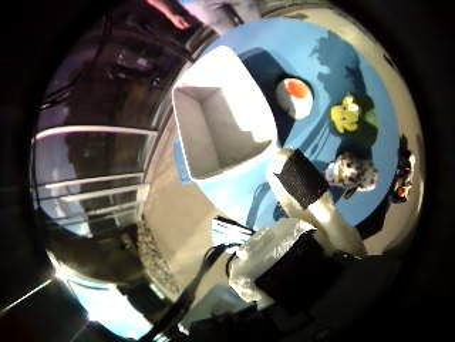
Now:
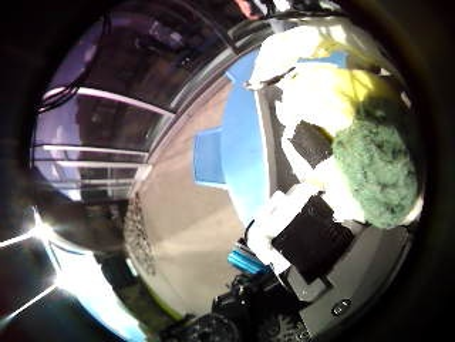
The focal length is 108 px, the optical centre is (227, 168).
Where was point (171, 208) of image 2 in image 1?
[174, 219]
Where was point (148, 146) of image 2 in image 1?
[142, 165]
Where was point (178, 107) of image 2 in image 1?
[159, 124]
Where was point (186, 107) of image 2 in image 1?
[166, 122]
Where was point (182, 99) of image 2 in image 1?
[161, 116]
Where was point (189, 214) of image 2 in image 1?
[191, 219]
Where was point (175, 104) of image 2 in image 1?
[156, 122]
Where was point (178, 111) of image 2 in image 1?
[159, 128]
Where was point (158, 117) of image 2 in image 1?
[144, 138]
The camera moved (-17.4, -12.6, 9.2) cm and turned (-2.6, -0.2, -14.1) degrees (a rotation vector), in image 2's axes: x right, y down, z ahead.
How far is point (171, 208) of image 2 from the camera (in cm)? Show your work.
In image 1: (174, 219)
Lens distortion: too large to triangulate
Depth by eye ≈ 189.3 cm
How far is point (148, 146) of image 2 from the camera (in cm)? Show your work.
In image 1: (142, 165)
Lens distortion: too large to triangulate
Depth by eye ≈ 184.1 cm
